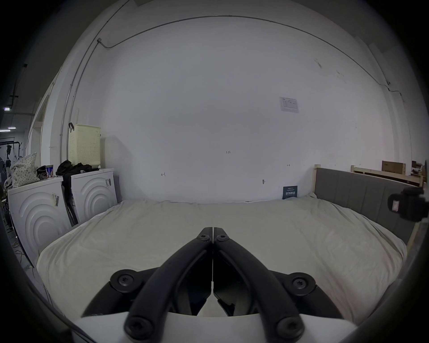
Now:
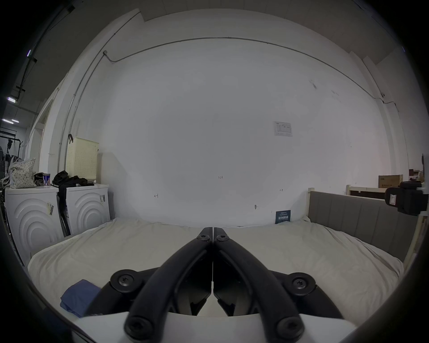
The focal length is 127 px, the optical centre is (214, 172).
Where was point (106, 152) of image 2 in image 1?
[109, 136]
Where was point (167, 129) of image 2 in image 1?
[171, 106]
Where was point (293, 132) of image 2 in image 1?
[299, 108]
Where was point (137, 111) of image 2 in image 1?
[139, 92]
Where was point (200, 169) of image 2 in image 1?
[207, 144]
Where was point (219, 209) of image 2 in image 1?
[228, 184]
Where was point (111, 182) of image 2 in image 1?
[116, 165]
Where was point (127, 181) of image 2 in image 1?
[132, 162]
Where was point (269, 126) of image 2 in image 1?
[275, 102]
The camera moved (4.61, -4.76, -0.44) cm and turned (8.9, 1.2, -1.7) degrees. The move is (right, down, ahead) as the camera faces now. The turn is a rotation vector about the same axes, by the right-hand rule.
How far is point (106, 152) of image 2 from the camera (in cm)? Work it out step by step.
In image 1: (109, 136)
Lens distortion: too large to triangulate
Depth ≈ 121.7 cm
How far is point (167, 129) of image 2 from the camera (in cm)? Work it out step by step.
In image 1: (171, 106)
Lens distortion: too large to triangulate
Depth ≈ 120.6 cm
